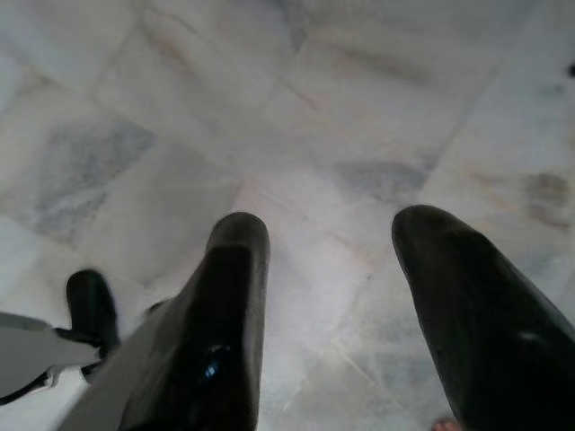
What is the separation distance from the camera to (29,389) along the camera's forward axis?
0.376m

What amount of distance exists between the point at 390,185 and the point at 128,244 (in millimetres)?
472

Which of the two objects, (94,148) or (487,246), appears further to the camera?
(94,148)

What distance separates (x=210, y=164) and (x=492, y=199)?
525 mm

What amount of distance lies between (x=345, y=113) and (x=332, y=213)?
187 mm

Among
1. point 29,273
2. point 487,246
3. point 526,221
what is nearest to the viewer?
point 487,246

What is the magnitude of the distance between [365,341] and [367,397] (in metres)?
0.095

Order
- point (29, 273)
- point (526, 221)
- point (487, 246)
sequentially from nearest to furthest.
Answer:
point (487, 246), point (29, 273), point (526, 221)

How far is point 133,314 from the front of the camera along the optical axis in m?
0.610

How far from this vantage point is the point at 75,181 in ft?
2.032

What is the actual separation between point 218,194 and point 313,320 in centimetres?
27.6

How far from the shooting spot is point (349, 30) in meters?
0.679

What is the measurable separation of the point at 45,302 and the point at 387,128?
26.41 inches

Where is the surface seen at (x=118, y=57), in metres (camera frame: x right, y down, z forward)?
(-0.303, -0.276, 0.641)

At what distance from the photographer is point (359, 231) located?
654 millimetres

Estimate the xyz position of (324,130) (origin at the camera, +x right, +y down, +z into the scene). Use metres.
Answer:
(0.066, -0.150, 0.667)

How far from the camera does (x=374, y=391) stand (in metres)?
0.634

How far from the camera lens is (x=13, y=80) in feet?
2.050

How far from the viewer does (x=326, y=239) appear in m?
0.652

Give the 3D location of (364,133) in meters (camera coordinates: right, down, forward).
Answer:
(0.141, -0.146, 0.675)

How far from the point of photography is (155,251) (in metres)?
0.619

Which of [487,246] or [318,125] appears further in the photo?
[318,125]

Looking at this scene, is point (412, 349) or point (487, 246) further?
point (412, 349)
